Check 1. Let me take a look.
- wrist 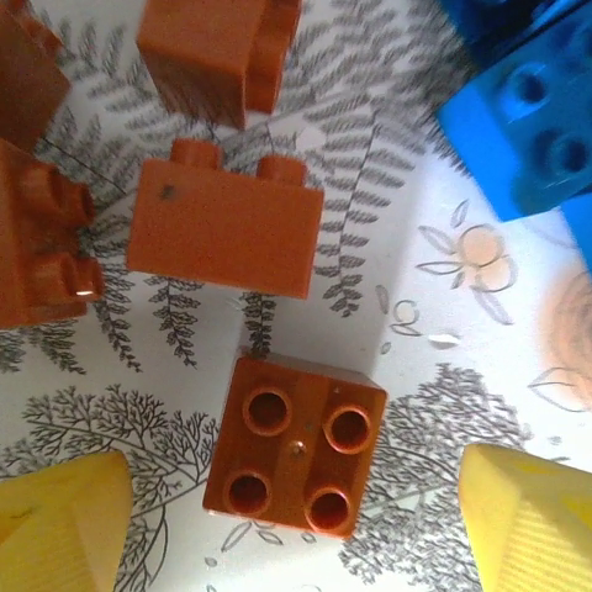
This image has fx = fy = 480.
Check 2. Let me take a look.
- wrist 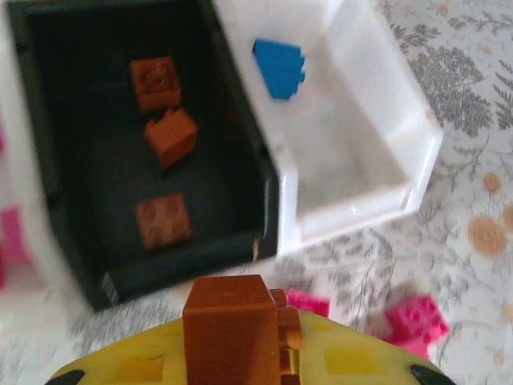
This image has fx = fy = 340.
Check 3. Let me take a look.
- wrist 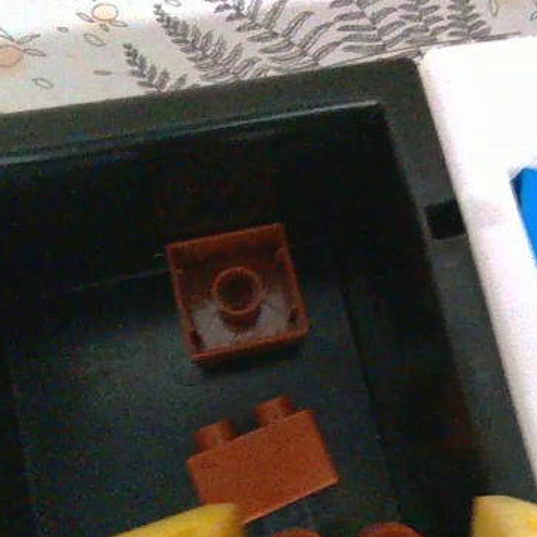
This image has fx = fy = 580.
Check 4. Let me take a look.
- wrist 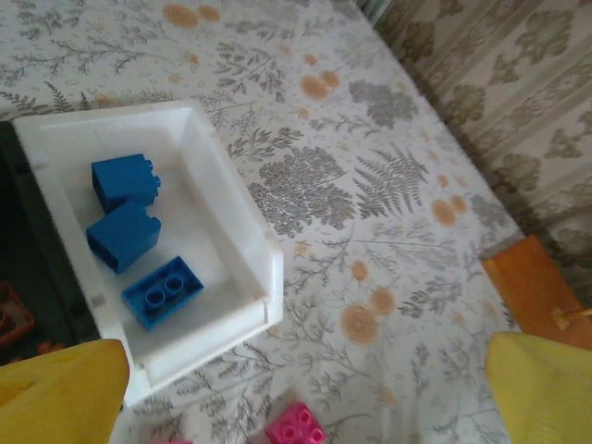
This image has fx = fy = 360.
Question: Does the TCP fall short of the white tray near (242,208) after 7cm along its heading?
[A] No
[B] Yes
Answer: B

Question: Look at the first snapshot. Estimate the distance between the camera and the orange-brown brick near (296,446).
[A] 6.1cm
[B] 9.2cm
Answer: B

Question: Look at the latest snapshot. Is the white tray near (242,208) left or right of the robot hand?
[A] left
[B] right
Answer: A

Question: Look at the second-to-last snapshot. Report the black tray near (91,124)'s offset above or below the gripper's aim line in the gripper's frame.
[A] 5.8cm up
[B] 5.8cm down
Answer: A

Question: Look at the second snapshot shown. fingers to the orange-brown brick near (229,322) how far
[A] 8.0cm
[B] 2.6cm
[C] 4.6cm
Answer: B

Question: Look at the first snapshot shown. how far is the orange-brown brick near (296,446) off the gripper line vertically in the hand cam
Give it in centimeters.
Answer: 0.6cm up

